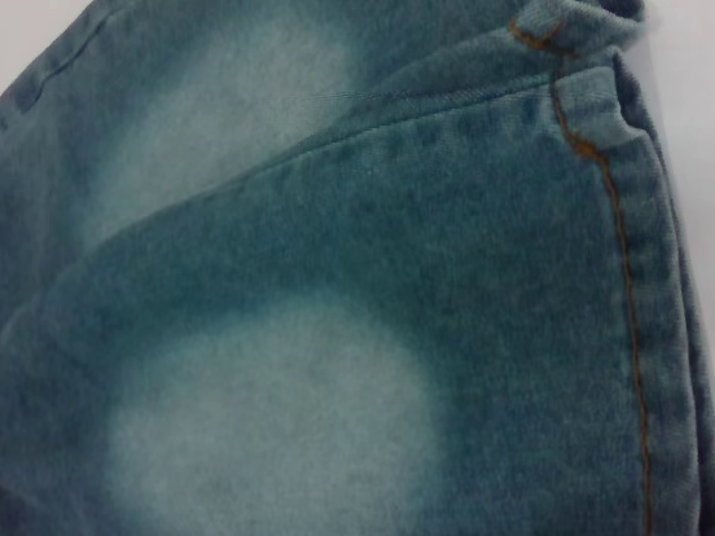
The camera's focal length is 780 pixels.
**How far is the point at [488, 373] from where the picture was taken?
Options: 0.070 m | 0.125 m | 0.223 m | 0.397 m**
0.223 m

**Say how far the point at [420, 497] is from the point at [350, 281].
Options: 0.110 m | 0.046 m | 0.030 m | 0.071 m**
0.071 m

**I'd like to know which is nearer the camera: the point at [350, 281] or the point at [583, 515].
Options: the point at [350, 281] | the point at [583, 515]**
the point at [583, 515]

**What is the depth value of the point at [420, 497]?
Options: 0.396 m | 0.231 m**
0.231 m

